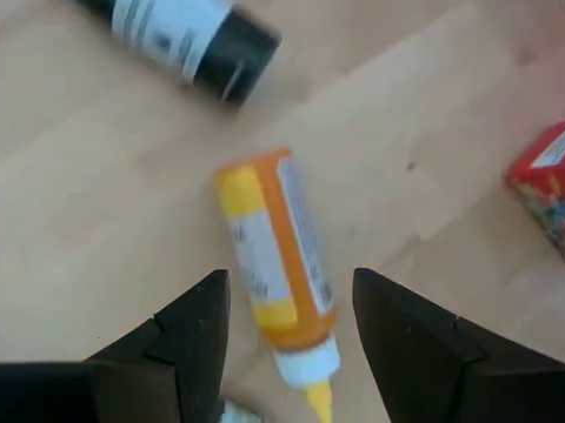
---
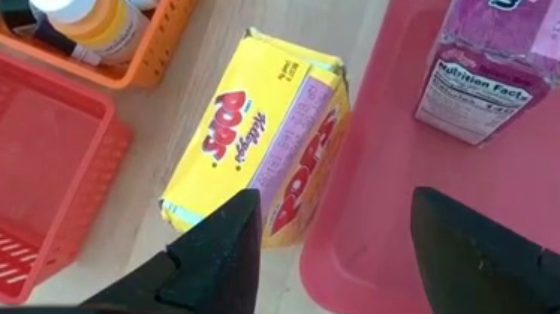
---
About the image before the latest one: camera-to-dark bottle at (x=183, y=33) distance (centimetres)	13.3
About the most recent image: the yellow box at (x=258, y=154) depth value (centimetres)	15.9
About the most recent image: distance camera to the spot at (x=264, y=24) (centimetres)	29.9
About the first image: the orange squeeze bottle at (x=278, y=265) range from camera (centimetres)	14.0
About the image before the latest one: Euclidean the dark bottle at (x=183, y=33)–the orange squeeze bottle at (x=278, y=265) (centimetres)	9.0
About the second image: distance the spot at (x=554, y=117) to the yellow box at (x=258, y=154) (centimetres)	19.3
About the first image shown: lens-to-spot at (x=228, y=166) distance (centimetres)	16.7
